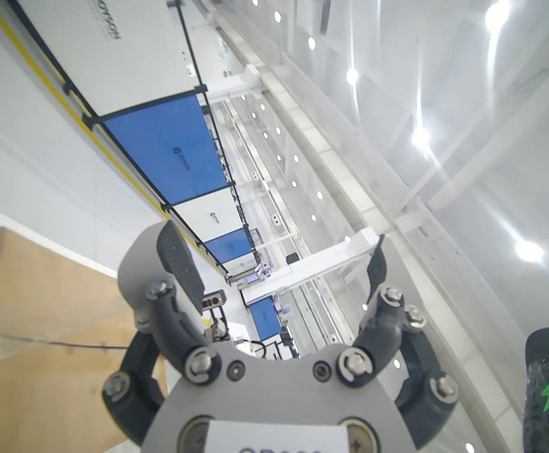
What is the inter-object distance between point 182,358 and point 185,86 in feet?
8.051

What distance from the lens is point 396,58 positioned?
3.233 m

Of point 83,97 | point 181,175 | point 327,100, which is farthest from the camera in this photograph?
point 327,100

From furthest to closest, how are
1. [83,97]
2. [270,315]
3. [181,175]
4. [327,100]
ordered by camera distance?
[270,315] > [327,100] > [181,175] > [83,97]

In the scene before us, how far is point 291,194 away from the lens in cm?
719.8

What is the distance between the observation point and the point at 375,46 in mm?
3454

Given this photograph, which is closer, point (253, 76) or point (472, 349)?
point (472, 349)

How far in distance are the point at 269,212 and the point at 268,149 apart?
7.741ft

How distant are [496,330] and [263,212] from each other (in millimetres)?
6170

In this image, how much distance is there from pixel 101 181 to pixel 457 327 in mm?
6004

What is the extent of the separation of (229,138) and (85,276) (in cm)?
774.5

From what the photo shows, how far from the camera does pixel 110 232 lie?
162.5 centimetres

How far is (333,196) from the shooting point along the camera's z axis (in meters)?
5.600

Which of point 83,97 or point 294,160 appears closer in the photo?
point 83,97

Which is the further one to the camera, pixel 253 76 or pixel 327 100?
pixel 253 76

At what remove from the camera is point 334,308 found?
6.540 m

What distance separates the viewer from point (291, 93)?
609.9 cm

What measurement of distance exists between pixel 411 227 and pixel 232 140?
616.1 centimetres

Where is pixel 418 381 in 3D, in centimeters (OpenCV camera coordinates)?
(4.6, 5.2, 6.4)

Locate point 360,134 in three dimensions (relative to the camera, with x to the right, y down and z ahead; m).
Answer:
(1.812, -2.064, 4.576)

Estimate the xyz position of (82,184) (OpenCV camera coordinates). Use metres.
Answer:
(-1.521, -0.324, 1.496)

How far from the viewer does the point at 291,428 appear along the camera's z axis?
4.6 centimetres

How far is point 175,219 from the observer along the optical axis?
334.4cm
